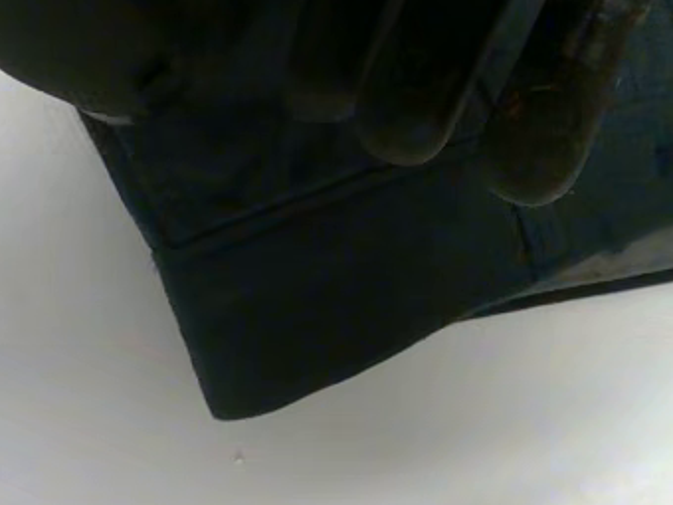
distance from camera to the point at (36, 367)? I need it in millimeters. 181mm
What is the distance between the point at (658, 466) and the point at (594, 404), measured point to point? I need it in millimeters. 29mm
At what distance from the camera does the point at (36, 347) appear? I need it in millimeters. 181mm
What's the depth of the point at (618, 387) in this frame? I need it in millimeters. 241mm
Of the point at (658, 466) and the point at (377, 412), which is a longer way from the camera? the point at (658, 466)
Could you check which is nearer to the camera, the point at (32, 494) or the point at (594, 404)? the point at (32, 494)
